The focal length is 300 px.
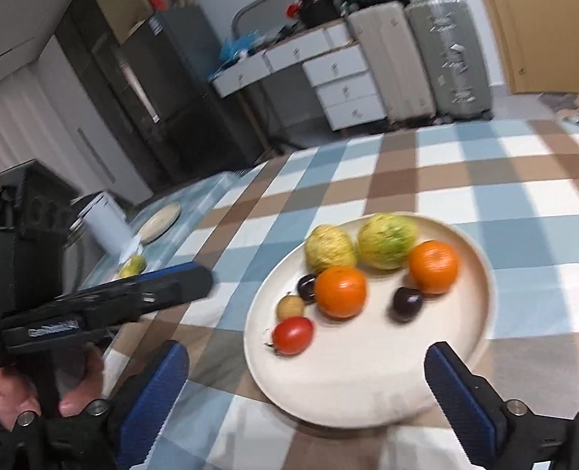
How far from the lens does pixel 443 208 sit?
11.22 inches

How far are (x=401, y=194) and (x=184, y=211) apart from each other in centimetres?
79.4

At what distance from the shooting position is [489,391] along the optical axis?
0.065 metres

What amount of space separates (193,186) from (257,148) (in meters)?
1.218

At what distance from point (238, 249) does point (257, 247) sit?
3.4cm

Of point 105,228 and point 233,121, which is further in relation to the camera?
point 233,121

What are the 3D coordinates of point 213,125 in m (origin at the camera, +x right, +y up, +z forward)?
(-0.555, 0.812, 2.022)

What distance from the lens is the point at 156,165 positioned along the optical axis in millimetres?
2664

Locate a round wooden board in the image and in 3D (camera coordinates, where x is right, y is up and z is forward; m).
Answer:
(157, 222), at (-0.454, 0.049, 0.950)

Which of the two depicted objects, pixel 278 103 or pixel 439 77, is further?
pixel 278 103

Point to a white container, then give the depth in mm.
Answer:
(105, 220), 991 mm

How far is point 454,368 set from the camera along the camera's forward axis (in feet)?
0.266

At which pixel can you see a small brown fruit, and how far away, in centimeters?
(290, 307), 24.0 centimeters

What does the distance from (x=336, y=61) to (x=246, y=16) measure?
960mm

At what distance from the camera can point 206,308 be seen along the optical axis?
33.5 centimetres

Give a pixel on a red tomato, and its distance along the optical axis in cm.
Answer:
(293,335), 21.5 cm

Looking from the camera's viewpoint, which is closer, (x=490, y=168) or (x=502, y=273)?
(x=502, y=273)

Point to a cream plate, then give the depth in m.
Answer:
(365, 394), 0.174 m

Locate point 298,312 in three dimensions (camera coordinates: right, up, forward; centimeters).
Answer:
(0.7, -6.3, 23.8)

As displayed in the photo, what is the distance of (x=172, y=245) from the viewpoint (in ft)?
2.609

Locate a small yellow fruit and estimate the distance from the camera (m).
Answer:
(130,264), 0.735 m

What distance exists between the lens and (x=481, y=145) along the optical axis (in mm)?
345

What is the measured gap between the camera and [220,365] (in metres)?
0.256
